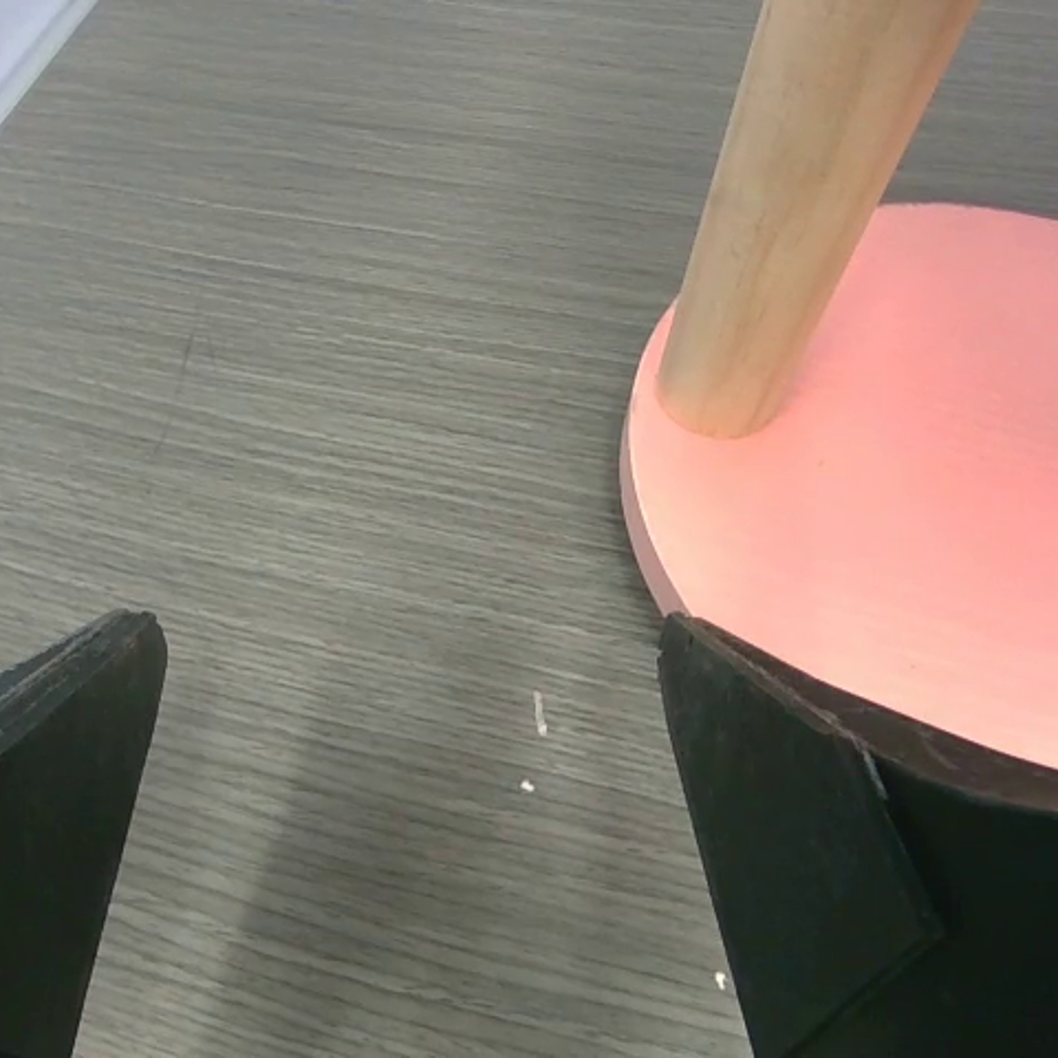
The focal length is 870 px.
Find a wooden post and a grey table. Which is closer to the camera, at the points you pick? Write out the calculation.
Wooden post: pixel (803, 199), depth ≈ 15.3 cm
Grey table: pixel (274, 331), depth ≈ 27.5 cm
Depths: 15.3 < 27.5
Answer: wooden post
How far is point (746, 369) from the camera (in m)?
0.191
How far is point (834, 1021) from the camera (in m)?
0.089
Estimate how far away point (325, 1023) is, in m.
0.177
